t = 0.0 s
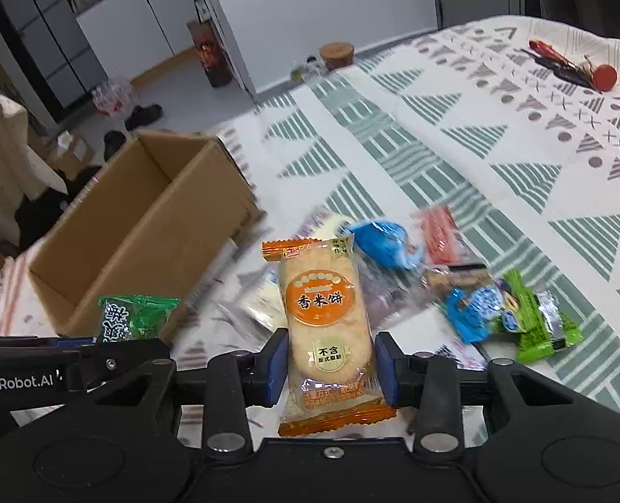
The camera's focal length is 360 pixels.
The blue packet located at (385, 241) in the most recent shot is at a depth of 27.2 cm.
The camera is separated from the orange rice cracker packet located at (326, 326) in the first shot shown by 13.2 cm.
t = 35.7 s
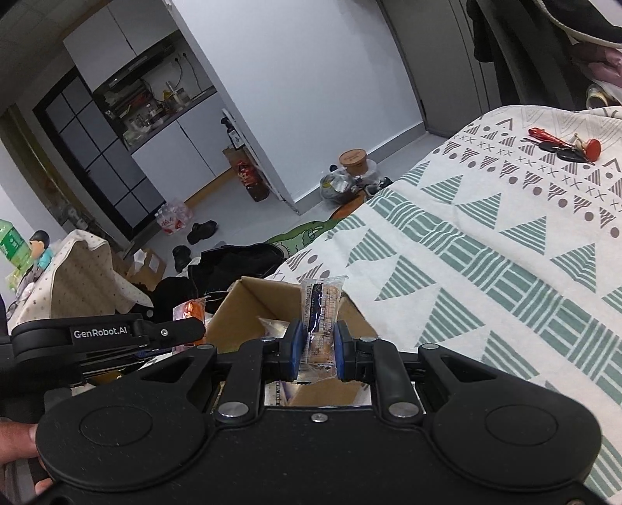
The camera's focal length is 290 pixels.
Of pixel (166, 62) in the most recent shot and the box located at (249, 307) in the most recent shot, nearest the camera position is the box located at (249, 307) in the most recent shot.
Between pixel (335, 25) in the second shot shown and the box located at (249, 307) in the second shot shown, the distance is 139.0 cm.
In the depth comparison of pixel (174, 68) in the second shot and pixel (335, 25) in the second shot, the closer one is pixel (335, 25) in the second shot.
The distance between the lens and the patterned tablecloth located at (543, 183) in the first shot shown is 28.3 cm.
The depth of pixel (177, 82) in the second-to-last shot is 198.8 cm.
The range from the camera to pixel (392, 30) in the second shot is 117.3 cm.
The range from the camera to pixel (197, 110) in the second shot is 204.2 cm.
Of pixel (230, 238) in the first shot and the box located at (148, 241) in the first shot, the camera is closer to the box located at (148, 241) in the first shot.
